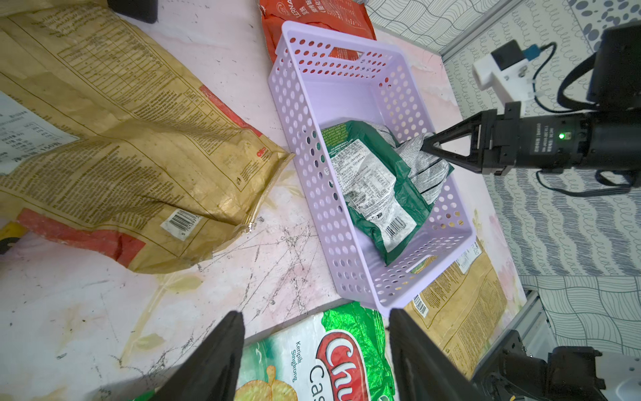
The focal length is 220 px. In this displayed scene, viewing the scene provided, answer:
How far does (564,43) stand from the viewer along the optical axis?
55.2 centimetres

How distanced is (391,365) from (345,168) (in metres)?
0.275

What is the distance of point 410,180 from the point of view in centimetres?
34.1

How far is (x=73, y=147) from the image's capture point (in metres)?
0.171

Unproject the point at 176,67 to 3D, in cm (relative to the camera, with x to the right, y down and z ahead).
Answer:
(-16.1, -13.8, 25.8)

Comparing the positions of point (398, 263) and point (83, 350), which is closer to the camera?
point (83, 350)

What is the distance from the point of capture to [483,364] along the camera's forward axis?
435 mm

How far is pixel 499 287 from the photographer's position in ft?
1.538

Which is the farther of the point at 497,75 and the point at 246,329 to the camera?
the point at 497,75

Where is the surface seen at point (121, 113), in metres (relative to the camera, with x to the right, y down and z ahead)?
(-0.190, -0.074, 0.218)

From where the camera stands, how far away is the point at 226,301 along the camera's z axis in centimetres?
23.7

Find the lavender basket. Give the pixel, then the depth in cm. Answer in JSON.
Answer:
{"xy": [298, 104], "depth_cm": 28.6}

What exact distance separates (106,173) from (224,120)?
0.435 ft

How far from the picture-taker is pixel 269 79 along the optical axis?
32.7cm

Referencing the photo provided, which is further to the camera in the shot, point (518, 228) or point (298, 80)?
point (518, 228)

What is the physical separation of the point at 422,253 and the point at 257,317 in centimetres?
26.4

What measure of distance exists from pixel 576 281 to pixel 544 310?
11.2 cm

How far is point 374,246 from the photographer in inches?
14.11
